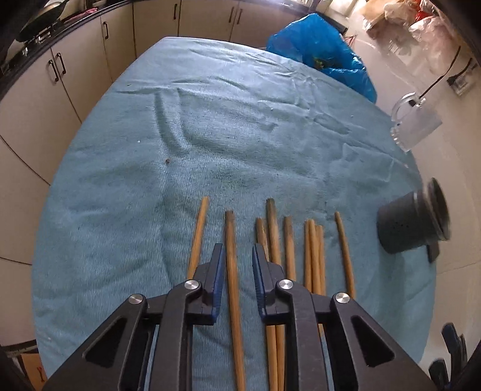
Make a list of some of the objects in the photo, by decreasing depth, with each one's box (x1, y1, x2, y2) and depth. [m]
wooden chopstick: [316, 225, 326, 296], 0.174 m
wooden chopstick: [335, 211, 356, 299], 0.165 m
wooden chopstick: [283, 216, 296, 281], 0.160 m
wooden chopstick: [266, 198, 285, 391], 0.159 m
wooden chopstick: [304, 220, 312, 293], 0.150 m
wooden chopstick: [187, 196, 209, 279], 0.141 m
wooden chopstick: [225, 211, 245, 391], 0.135 m

